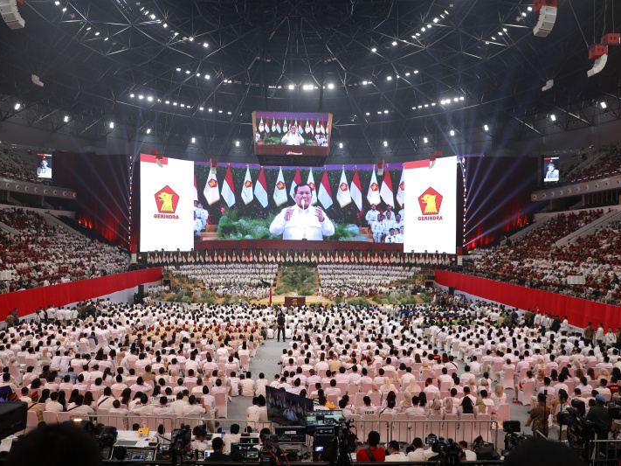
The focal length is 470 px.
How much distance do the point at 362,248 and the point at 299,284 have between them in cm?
1083

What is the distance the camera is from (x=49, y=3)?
84.5 feet

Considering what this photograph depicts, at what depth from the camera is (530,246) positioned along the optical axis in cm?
3483

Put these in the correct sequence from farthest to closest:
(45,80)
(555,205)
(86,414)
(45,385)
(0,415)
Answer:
(555,205) > (45,80) > (45,385) > (86,414) > (0,415)

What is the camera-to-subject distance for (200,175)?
164 ft

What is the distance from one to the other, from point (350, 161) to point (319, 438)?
162ft

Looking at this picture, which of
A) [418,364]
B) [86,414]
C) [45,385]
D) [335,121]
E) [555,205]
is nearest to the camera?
[86,414]

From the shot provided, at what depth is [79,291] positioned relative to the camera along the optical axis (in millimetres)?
25318

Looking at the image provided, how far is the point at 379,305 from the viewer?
97.5 ft

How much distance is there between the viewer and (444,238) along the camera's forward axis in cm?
3586

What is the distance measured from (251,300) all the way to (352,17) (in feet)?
64.2

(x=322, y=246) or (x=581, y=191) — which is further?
(x=322, y=246)

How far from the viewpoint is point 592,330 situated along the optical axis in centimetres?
1855

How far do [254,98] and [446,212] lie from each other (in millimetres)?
22604

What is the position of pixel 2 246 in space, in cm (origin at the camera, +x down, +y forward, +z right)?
(85, 2818, -1869)

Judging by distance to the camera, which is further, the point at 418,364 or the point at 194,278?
the point at 194,278

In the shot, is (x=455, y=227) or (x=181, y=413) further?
(x=455, y=227)

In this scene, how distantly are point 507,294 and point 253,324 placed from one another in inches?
575

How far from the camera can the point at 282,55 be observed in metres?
37.3

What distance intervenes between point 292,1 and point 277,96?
61.0ft

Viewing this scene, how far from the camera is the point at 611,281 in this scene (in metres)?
22.6

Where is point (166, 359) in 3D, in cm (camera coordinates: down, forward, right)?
(352, 1295, -401)

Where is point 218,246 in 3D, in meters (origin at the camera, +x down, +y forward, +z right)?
(1.27, 45.27, -8.91)
